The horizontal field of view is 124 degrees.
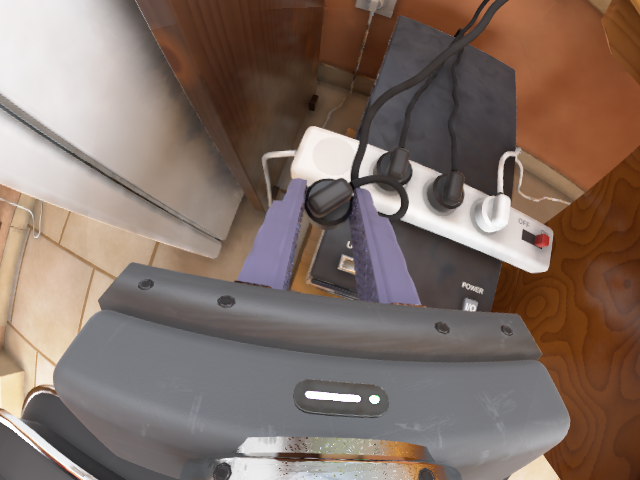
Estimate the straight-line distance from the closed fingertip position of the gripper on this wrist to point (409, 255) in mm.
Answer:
131

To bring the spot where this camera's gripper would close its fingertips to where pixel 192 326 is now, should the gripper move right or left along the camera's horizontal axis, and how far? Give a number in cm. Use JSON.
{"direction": "left", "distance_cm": 3.6}

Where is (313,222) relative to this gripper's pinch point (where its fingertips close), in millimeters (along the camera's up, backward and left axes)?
(-17, 6, 10)

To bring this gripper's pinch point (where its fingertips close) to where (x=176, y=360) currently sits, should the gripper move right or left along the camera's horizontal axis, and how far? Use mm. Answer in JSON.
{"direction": "left", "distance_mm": 36}

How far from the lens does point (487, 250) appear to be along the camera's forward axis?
281 millimetres

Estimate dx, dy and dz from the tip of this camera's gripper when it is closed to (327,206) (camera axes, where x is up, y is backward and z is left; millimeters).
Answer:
(-8, 25, 1)

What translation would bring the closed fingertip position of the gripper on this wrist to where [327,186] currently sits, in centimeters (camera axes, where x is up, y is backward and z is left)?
(0.5, 2.2, 0.1)

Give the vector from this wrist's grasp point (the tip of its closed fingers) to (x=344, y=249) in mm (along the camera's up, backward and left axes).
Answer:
(-38, -85, -18)

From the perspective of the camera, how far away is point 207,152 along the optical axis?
445 mm

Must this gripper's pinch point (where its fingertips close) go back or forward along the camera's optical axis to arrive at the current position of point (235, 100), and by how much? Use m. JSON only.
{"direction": "forward", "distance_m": 0.114}

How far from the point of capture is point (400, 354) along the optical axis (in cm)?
6.5

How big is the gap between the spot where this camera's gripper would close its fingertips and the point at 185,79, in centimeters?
18.7

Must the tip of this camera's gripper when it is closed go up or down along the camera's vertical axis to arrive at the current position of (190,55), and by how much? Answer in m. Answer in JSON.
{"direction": "up", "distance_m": 0.125}

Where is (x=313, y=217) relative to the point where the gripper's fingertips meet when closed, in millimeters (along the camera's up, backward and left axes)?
(-14, 11, 10)

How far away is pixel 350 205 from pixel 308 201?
31 mm

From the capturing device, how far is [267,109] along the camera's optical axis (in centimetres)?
45.1

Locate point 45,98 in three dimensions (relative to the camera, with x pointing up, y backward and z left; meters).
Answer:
(0.101, -0.128, 0.195)

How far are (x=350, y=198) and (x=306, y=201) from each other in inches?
1.17

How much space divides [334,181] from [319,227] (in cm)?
3.6

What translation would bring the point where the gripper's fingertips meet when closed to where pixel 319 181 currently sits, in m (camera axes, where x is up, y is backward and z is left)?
(0.011, 0.008, 0.006)
